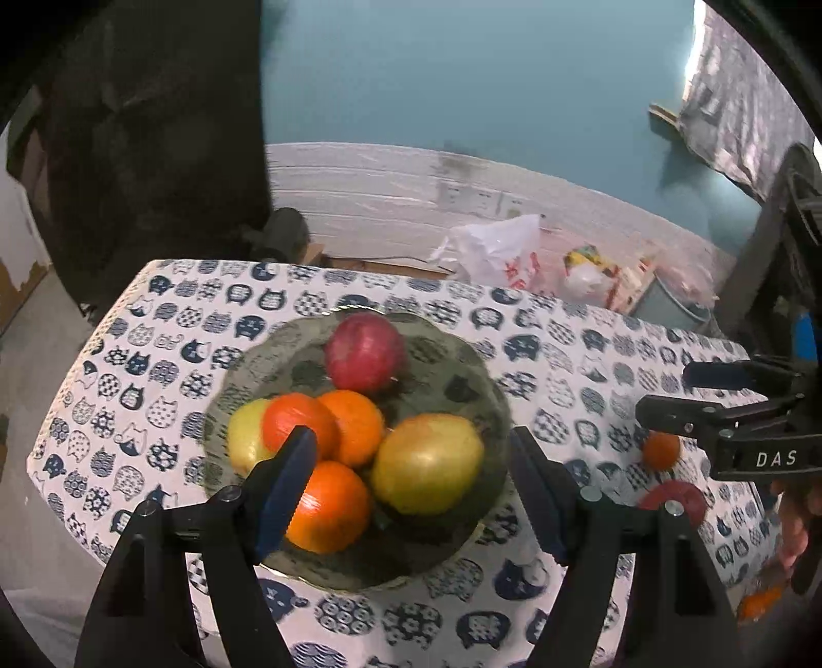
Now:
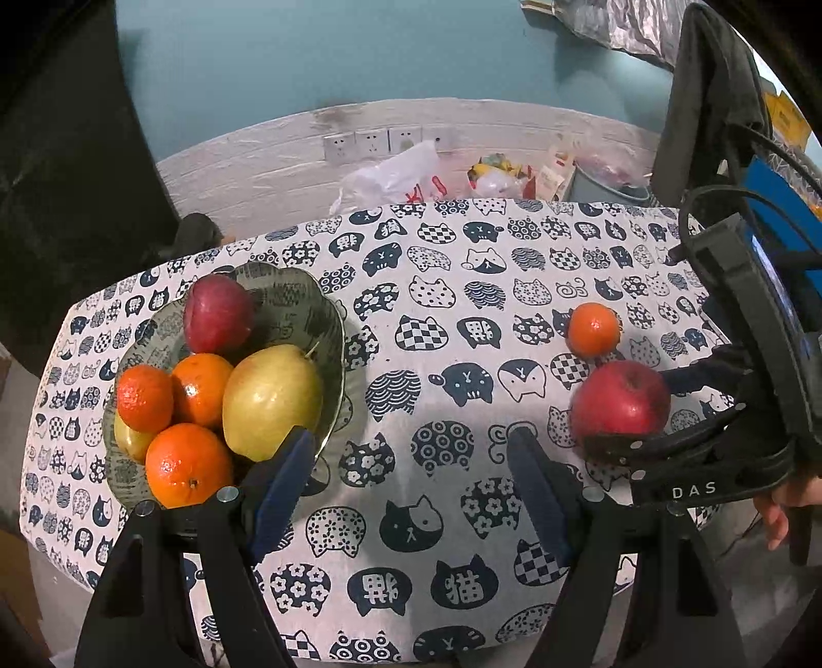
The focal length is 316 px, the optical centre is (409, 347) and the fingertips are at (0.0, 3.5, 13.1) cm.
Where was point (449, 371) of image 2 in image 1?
[567, 464]
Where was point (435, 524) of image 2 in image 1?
[542, 581]
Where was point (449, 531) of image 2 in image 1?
[552, 587]
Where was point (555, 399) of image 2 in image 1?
[626, 497]
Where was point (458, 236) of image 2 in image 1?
[577, 340]
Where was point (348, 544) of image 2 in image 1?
[463, 590]
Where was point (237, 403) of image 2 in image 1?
[413, 464]
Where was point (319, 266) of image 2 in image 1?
[459, 332]
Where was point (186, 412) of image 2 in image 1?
[335, 450]
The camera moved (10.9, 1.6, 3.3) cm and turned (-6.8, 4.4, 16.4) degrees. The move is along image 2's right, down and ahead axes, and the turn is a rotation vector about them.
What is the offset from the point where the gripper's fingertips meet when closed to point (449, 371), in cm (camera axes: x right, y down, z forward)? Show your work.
Same point in image 1: (567, 464)
Lens distortion: too large to triangulate
Estimated depth ≈ 22.2 cm
Right of the camera = (x - centre x) × depth / focal length = (449 - 409) × 22.2 / 316 = 2.8 cm
Down from the camera = (y - centre y) × depth / focal length = (371 - 347) × 22.2 / 316 = 1.7 cm
From the fingertips = (right, down, depth) - fingertips = (2.8, 1.7, 22.2) - (0.0, 3.5, 13.1) = (2.8, -1.8, 9.1) cm
Would the fingertips close on that exact spot? no
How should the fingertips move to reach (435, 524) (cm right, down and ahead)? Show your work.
Same point in image 1: (542, 581)
Lens distortion: too large to triangulate
Estimated depth ≈ 16.1 cm
Right of the camera ≈ 1.5 cm
Down from the camera ≈ 10.2 cm
From the fingertips = (right, down, depth) - fingertips = (1.5, 10.2, 16.1) - (0.0, 3.5, 13.1) = (1.5, 6.7, 3.0) cm
Would the fingertips close on that exact spot? no
